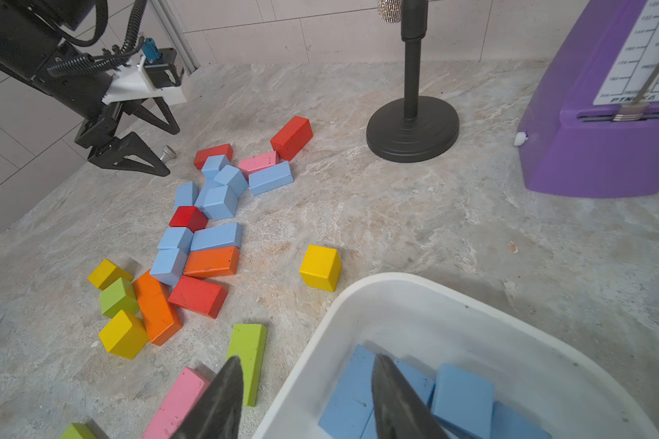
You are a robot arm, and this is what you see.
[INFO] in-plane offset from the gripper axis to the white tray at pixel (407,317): 0.08 metres right and 0.08 metres down
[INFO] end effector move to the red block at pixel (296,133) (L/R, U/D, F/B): 0.02 metres left, 0.01 metres up and 0.34 metres forward
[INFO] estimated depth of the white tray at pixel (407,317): 0.22 metres
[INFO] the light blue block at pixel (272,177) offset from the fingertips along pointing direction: 0.29 metres
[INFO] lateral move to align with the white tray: 0.08 metres right
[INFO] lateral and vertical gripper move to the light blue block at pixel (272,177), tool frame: 0.05 metres left and 0.04 metres down
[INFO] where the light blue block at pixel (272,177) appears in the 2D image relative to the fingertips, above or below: above
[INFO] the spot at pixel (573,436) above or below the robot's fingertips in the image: below
